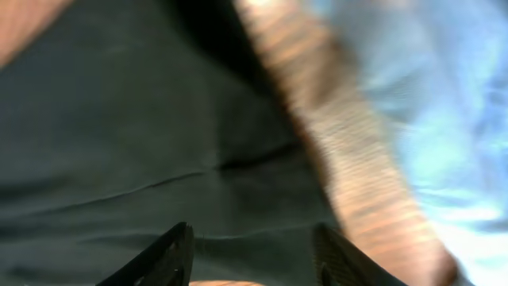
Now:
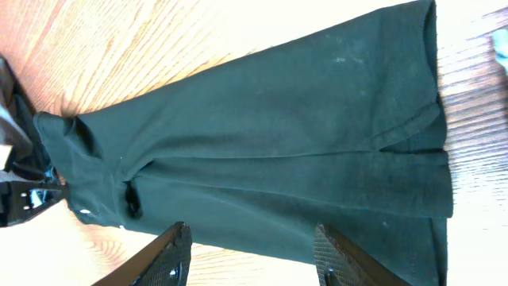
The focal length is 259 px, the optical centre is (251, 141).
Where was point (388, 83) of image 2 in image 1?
[196, 65]
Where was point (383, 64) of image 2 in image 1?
[176, 39]
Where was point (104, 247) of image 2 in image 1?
out of view
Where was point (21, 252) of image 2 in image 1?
out of view
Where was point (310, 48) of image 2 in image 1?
[72, 36]
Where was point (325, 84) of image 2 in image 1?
[123, 85]
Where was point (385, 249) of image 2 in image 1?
[284, 251]
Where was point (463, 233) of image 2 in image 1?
[354, 217]
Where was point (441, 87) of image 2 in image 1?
[264, 54]
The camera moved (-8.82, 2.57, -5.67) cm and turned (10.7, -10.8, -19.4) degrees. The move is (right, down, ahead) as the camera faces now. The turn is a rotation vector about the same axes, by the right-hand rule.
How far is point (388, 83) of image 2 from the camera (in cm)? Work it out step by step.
Match in image 1: (196, 65)
Lens distortion: small
Without the rotation = (196, 65) rotated by (-10.7, 10.8, 19.4) degrees = (265, 110)
Parallax in x = 265 - 388 = -123 px
Pixels from centre = 265 - 251 = 14 px
Depth = (focal length * move right - pixels from centre * move ahead) / parallax = (259 * (-8.82) - 14 * (-5.67)) / (-123) = (-2284.38 - (-79.38)) / (-123) = -2205 / (-123) = 17.9 cm
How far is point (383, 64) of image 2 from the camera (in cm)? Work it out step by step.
Match in image 1: (176, 39)
Lens distortion: small
Without the rotation = (176, 39) rotated by (-10.7, 10.8, 19.4) degrees = (256, 83)
Parallax in x = 256 - 383 = -127 px
Pixels from centre = 256 - 251 = 5 px
Depth = (focal length * move right - pixels from centre * move ahead) / parallax = (259 * (-8.82) - 5 * (-5.67)) / (-127) = (-2284.38 - (-28.35)) / (-127) = -2256.03 / (-127) = 17.8 cm
